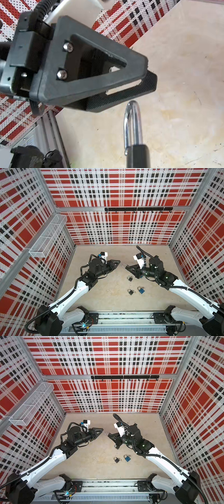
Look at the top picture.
**Question:** dist the black padlock seen at (137, 163) to the point at (67, 34)?
**Answer:** 10.7 centimeters

**Question:** Quick one: depth of the point at (168, 16)?
**Answer:** 70.5 centimeters

**Question:** Depth of the black padlock seen at (137, 163) from the viewer?
**Answer:** 8.3 centimeters

